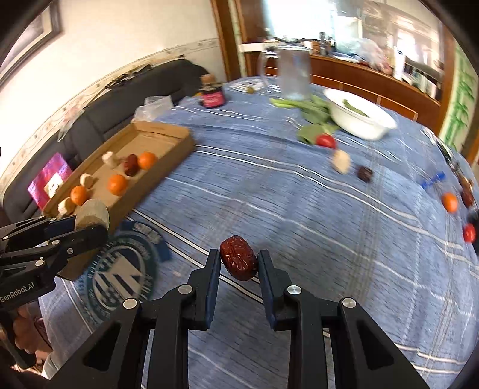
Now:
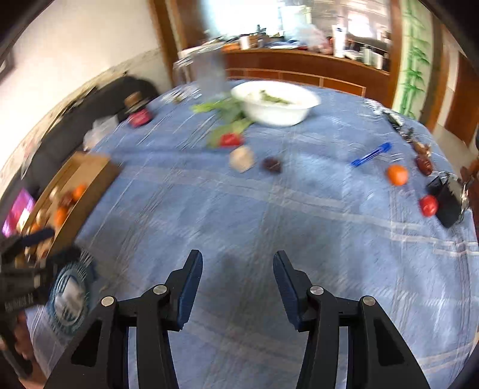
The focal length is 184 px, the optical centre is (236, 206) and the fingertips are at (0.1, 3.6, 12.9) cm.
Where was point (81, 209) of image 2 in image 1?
[149, 179]
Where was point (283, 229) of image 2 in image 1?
[378, 233]
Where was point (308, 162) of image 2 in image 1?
[390, 177]
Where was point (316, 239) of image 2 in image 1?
[400, 245]
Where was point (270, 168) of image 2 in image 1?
[364, 175]
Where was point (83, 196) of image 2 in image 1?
[156, 165]
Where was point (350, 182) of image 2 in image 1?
[421, 201]
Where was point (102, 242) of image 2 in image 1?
[178, 219]
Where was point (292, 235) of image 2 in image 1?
[384, 238]
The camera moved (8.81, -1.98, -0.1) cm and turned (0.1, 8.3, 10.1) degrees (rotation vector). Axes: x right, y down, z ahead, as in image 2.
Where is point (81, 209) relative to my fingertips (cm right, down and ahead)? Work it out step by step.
In image 1: (149, 179)
Lens distortion: too large to triangulate
Depth: about 21.7 cm
Right of the camera: about -24.9 cm
Down from the camera: about 0.6 cm
From the fingertips = (right, down, depth) - fingertips = (-24.9, 0.6, 21.7) - (0.1, 3.6, 12.9) = (-25.0, -3.0, 8.8) cm
Between the fingers? no
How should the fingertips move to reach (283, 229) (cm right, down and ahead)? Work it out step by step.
In image 1: (378, 233)
Lens distortion: too large to triangulate
Depth: about 18.2 cm
Right of the camera: about 4.8 cm
Down from the camera: about 2.4 cm
From the fingertips = (right, down, depth) - fingertips = (4.8, 2.4, 18.2) - (0.1, 3.6, 12.9) = (4.7, -1.2, 5.3) cm
Between the fingers? no
